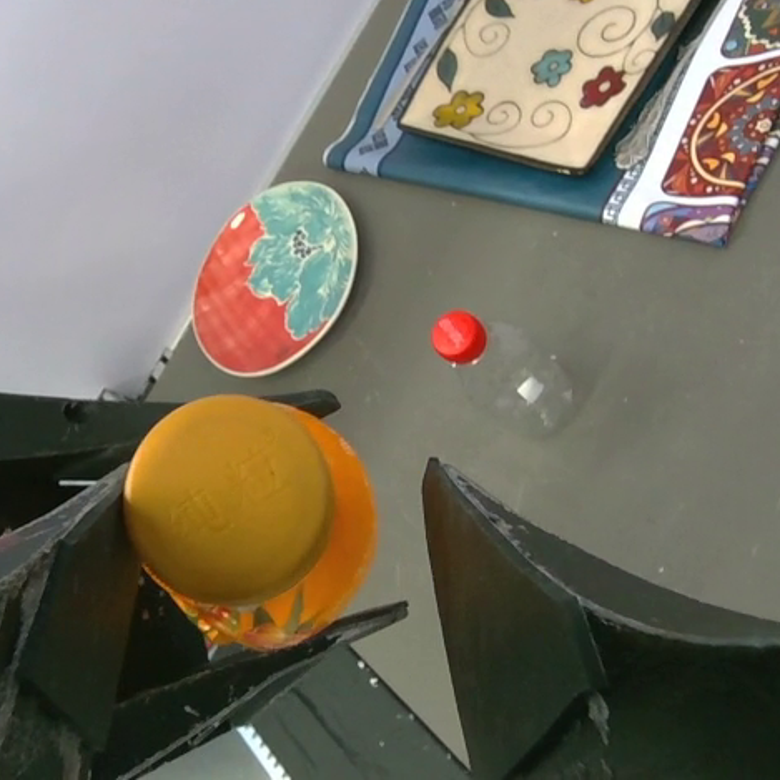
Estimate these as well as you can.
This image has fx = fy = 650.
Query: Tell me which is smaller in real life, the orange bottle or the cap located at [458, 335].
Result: cap
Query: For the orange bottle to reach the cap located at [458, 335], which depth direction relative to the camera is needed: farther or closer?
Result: farther
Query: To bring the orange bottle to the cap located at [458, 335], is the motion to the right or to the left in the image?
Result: right
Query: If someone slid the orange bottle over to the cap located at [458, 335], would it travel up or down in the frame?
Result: up
